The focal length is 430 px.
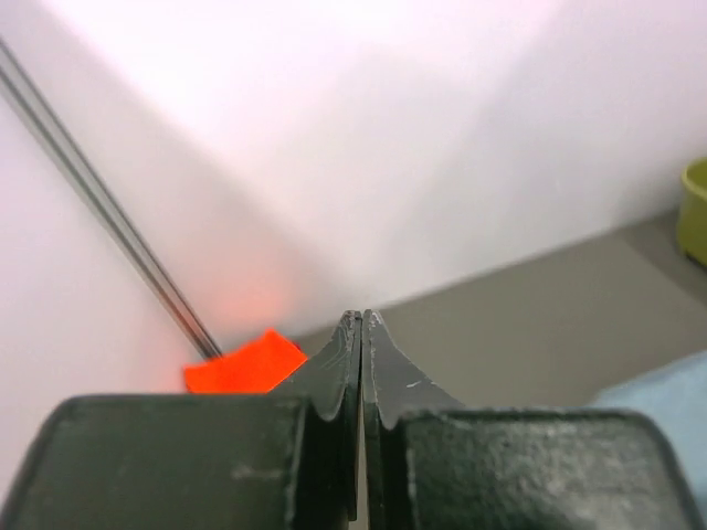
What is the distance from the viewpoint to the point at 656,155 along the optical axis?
85.9cm

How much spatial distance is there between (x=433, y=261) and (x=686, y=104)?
1.826 ft

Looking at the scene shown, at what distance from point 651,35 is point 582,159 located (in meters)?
0.220

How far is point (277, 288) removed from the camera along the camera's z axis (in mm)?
860

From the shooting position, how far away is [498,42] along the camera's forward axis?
66.9 centimetres

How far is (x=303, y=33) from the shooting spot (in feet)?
1.985

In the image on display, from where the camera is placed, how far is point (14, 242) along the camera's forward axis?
1.549ft

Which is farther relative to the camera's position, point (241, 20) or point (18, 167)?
point (241, 20)

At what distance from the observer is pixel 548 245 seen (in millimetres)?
941

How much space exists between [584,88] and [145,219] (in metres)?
0.788

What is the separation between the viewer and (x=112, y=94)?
60.2cm

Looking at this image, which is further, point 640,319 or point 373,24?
point 640,319

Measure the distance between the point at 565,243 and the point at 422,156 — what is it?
417 mm

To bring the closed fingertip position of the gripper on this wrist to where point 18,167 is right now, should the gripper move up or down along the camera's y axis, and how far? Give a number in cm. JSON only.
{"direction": "up", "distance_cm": 13.8}

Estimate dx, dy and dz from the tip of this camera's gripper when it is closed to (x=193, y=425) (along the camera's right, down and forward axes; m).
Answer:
(-0.014, -0.007, -0.116)

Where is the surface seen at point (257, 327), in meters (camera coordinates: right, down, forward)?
(-0.213, 0.130, 0.907)

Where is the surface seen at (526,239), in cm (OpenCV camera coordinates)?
(35.6, -5.7, 91.8)

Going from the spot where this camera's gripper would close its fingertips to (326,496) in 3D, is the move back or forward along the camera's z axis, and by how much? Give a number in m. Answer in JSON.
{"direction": "back", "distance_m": 0.093}

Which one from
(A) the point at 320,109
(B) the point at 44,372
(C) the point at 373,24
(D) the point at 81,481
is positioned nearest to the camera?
(D) the point at 81,481

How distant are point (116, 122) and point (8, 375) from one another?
0.382 metres

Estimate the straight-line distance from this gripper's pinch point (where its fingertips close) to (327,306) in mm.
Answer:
770

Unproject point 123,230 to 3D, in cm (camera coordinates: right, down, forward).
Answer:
(-38.2, -5.8, 69.4)

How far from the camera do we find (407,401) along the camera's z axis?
0.076 m

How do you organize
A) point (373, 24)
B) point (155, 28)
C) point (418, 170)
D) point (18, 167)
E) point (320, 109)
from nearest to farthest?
point (18, 167)
point (155, 28)
point (373, 24)
point (320, 109)
point (418, 170)

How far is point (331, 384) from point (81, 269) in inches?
24.11

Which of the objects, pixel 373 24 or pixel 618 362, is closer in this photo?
pixel 373 24

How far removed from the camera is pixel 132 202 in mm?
698
